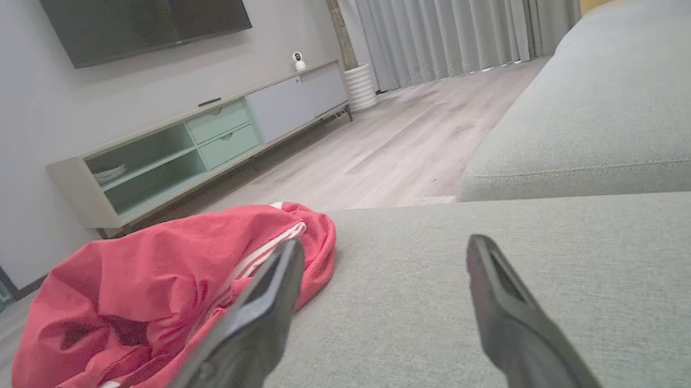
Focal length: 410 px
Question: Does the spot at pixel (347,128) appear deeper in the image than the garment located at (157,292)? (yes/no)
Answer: Yes

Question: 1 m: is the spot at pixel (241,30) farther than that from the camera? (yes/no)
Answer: Yes

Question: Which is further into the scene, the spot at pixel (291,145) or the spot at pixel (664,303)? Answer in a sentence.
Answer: Comparing how far the spot at pixel (291,145) and the spot at pixel (664,303) are from the camera, the farther is the spot at pixel (291,145).

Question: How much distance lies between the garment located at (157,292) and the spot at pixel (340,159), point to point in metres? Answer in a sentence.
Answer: The real-world distance between the garment located at (157,292) and the spot at pixel (340,159) is approximately 2.04 m.

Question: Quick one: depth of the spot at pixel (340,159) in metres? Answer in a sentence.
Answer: The estimated depth of the spot at pixel (340,159) from the camera is 2.36 m.

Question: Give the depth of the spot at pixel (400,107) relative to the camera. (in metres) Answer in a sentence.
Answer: The scene depth at the spot at pixel (400,107) is 3.25 m.

